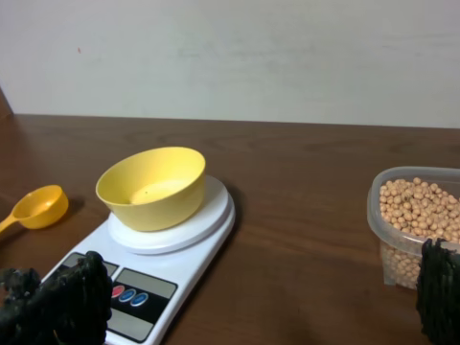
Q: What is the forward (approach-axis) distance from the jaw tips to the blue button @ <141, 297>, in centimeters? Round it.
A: 13 cm
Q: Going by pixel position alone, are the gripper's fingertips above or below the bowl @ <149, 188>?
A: Below
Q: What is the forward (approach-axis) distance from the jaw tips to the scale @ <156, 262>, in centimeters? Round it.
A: 17 cm
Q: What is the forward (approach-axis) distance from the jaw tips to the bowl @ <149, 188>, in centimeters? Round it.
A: 26 cm
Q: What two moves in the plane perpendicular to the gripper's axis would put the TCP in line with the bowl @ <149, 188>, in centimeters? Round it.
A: Left 13 cm, down 11 cm
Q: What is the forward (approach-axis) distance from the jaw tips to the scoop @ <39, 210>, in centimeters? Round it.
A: 29 cm
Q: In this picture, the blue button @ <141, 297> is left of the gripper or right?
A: Left
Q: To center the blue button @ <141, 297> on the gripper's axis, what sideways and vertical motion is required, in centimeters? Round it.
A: Left 10 cm, down 15 cm
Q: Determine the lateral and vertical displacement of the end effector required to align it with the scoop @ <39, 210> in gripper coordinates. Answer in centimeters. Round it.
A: Left 30 cm, down 15 cm
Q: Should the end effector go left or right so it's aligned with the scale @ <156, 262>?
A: Left
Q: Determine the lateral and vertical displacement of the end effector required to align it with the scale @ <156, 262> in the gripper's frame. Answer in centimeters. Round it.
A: Left 10 cm, down 14 cm
